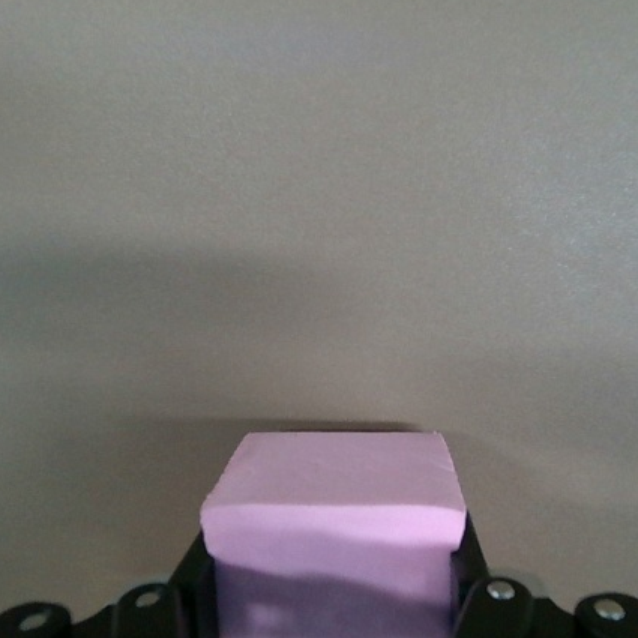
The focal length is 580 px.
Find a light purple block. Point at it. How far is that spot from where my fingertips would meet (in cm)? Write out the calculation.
Where the fingertips would meet: pixel (340, 533), depth ≈ 16.4 cm
Light purple block: pixel (334, 529), depth ≈ 12.8 cm
Ahead = object depth − fingertip depth = 12.8 − 16.4 = -3.6 cm
Right of the fingertips ≈ 0.1 cm
Down from the fingertips ≈ -1.4 cm
Straight-line distance = √(ahead² + right² + down²) = √((-3.6)² + 0.1² + (-1.4)²) = 3.9 cm
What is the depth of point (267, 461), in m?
0.152
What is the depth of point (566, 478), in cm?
20.3
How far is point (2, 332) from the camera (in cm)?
20.1
